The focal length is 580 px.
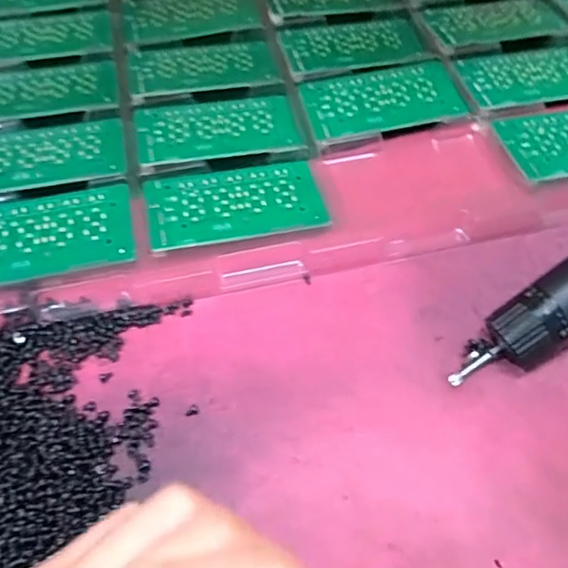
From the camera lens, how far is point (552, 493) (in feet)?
0.893

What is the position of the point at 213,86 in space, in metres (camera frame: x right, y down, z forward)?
(-0.051, -0.142, 0.414)

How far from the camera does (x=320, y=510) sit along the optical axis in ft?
0.878

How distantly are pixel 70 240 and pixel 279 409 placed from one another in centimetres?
15.8

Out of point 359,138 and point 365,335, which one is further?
point 359,138

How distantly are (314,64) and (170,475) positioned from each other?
1.003ft

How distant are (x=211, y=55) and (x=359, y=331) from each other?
252mm

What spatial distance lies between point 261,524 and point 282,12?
0.385 metres

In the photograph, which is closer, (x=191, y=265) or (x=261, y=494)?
(x=261, y=494)

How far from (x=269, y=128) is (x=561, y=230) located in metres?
0.198

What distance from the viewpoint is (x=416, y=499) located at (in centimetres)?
27.0

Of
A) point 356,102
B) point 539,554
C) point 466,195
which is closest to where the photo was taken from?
point 539,554

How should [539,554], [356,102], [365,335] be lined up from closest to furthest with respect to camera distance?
[539,554]
[365,335]
[356,102]

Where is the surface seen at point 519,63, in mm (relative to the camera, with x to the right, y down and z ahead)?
(174, -164, 428)

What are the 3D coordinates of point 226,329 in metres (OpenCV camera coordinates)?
(-0.031, 0.025, 0.318)

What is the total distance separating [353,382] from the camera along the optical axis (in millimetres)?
302

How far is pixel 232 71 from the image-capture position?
1.398 ft

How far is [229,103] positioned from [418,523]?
293 mm

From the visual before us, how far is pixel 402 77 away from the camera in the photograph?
1.361 feet

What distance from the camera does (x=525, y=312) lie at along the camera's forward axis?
0.290 m

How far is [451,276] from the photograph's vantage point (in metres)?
0.337

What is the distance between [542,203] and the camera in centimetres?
35.7

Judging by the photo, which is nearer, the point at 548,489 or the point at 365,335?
the point at 548,489
